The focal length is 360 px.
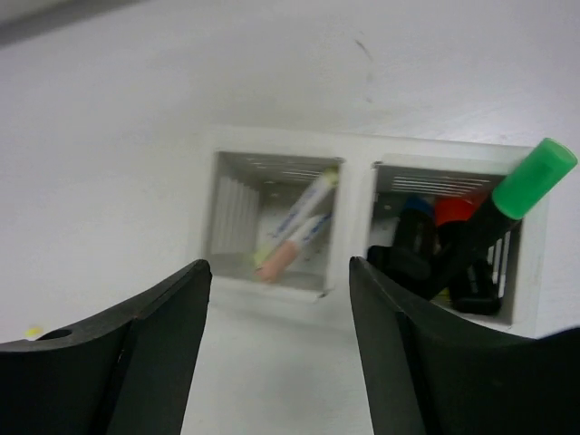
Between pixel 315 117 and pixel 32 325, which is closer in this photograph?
pixel 315 117

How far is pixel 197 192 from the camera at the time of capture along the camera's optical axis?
207 millimetres

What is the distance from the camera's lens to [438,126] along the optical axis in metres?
0.31

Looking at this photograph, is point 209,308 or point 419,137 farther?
point 209,308

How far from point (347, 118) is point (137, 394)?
0.29 meters

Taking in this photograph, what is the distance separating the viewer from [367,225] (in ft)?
0.60

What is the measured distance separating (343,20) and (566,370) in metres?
0.36

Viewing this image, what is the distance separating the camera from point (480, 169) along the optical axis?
0.564 feet

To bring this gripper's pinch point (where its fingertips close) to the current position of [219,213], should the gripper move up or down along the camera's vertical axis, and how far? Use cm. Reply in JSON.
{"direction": "up", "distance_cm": 2.4}

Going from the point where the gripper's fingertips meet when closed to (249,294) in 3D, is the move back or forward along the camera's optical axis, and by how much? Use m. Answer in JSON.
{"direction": "forward", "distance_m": 0.044}

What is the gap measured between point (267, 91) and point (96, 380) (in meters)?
0.32

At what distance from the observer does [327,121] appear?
1.069ft

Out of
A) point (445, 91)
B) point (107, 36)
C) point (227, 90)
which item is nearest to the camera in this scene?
point (445, 91)

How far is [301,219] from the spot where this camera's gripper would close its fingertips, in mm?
60

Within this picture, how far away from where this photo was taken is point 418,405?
68 mm

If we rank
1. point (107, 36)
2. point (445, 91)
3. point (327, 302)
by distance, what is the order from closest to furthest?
point (327, 302) < point (445, 91) < point (107, 36)

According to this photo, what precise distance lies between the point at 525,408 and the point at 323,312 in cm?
14.4

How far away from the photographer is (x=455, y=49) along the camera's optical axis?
30.8 centimetres

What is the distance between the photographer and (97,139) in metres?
0.37

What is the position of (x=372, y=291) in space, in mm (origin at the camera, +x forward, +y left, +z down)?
(105, -24, 21)

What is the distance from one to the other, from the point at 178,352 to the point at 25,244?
0.37 metres

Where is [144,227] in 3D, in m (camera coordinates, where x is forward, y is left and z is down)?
(0.353, 0.146, 0.008)

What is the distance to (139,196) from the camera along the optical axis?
358mm

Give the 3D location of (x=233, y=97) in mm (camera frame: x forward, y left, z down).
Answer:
(346, 57, -119)

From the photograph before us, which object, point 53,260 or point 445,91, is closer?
point 445,91

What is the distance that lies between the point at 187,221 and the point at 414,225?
0.706 ft

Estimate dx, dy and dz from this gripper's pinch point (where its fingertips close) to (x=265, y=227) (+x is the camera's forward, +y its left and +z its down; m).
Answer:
(0.179, 0.019, -0.012)
